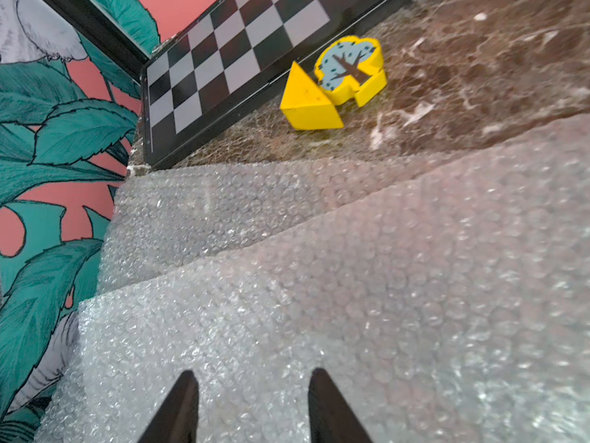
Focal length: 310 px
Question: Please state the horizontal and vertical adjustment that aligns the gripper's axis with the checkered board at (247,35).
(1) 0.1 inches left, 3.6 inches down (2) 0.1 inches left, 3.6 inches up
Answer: 2

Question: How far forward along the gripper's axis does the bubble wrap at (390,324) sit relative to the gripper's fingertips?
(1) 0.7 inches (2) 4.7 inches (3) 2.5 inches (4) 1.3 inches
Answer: 3

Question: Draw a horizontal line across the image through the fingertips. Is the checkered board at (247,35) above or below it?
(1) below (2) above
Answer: 2

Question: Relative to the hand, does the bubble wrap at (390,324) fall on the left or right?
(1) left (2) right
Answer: 2

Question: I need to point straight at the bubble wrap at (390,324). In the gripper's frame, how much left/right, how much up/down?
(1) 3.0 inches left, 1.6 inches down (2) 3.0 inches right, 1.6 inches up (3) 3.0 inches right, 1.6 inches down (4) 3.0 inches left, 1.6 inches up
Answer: 3

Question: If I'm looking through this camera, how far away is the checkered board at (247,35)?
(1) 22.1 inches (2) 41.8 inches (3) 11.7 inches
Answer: 3

